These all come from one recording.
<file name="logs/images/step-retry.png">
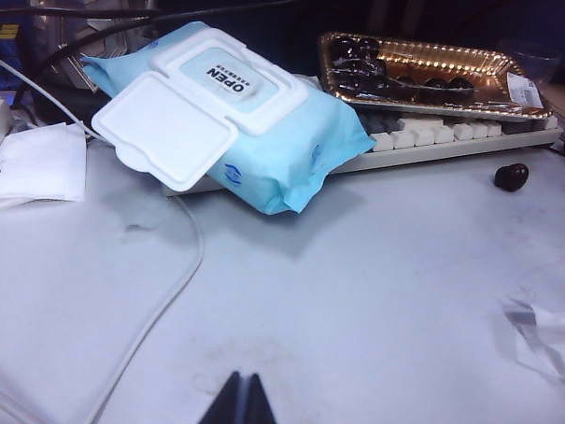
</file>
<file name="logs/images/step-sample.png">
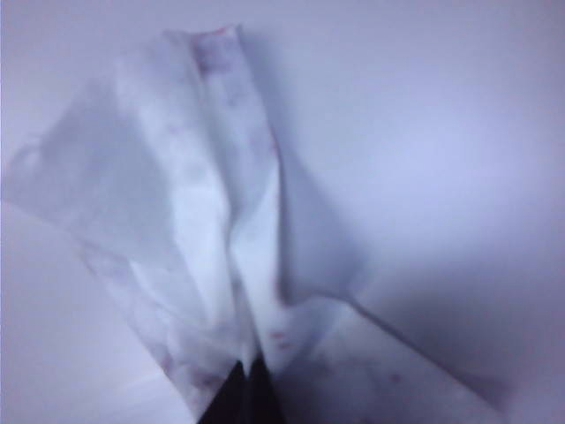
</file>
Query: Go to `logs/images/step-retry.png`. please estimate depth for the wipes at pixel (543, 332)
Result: From the lens, the wipes at pixel (543, 332) are about 289 mm away.
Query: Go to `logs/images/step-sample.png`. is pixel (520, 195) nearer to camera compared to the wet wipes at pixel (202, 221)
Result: Yep.
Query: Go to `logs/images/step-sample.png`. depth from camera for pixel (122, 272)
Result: The depth at pixel (122, 272) is 133 mm.
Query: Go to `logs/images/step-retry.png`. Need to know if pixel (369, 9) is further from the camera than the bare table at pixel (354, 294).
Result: Yep.
